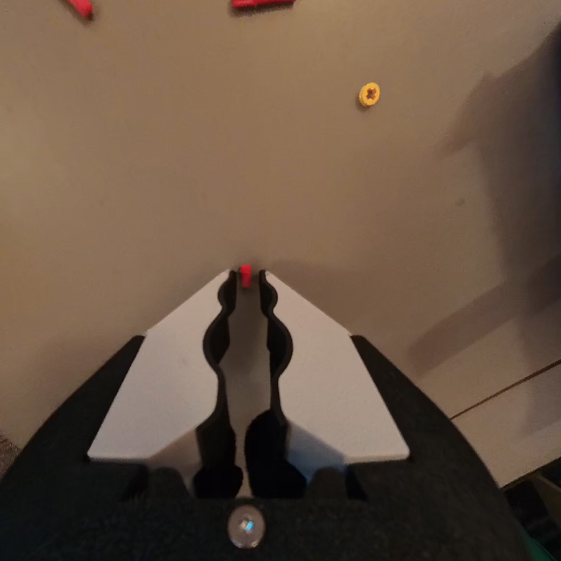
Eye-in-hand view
Please identify which of point (153, 351) and point (344, 23) is nearest the camera. Answer in a sentence. Answer: In this photo, of point (153, 351) and point (344, 23), the one closer to the camera is point (153, 351).
Looking at this photo, is point (365, 65) or point (302, 532) farther from where the picture was taken? Answer in a sentence. Answer: Of point (365, 65) and point (302, 532), the more distant from the viewpoint is point (365, 65).
Checking: how far is point (182, 536) from my camera right now (centimetres)? Answer in a sentence. Answer: Relative to the camera, point (182, 536) sits at a depth of 4.4 cm.
